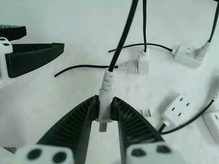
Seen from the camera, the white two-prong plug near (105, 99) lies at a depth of 12.8 centimeters.
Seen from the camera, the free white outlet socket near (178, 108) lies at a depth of 26.2 centimeters.
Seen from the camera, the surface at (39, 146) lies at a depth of 7.6 centimeters.
